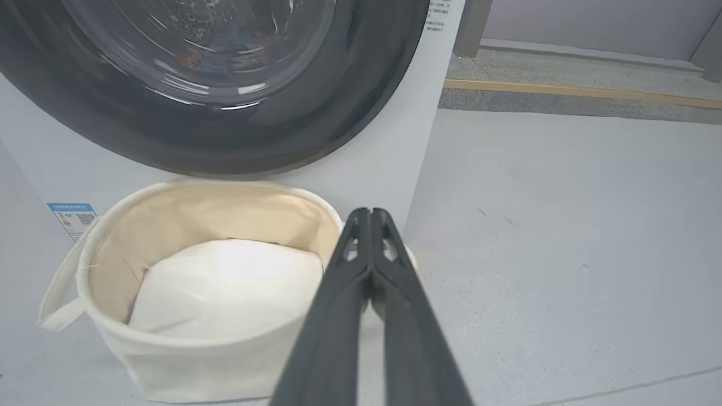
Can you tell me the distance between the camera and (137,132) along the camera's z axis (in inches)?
16.48

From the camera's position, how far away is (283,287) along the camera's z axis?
0.502 metres

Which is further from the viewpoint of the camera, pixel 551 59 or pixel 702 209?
pixel 551 59

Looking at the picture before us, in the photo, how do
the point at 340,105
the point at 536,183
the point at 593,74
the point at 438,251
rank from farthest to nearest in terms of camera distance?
the point at 593,74 > the point at 536,183 > the point at 438,251 > the point at 340,105

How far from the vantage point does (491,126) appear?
3.714 ft

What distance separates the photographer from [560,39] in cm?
139.8

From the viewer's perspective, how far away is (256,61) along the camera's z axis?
42.3 cm

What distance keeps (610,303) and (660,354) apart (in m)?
0.114

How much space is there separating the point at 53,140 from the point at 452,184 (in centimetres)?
78.6

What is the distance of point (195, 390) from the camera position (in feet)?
1.409

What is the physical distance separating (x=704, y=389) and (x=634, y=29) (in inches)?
63.55

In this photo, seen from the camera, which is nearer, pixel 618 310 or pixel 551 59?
pixel 618 310

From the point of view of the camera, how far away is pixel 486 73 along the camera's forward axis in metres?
1.180

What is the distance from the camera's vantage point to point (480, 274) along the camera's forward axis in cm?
67.3

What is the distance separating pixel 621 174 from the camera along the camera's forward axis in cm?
99.6

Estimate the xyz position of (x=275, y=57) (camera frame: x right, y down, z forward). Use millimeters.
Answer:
(-108, -185, 414)

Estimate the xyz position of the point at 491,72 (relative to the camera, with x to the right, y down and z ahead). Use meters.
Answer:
(0.495, -0.496, 1.193)

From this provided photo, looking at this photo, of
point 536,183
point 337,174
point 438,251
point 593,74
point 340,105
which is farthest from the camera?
point 593,74

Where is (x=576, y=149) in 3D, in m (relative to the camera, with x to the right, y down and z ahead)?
(0.739, -0.183, 1.076)

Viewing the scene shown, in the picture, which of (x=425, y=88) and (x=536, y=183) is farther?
(x=536, y=183)

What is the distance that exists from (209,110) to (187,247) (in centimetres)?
24.4

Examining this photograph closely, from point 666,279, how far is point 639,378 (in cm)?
29.9

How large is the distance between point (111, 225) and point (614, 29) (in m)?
1.968
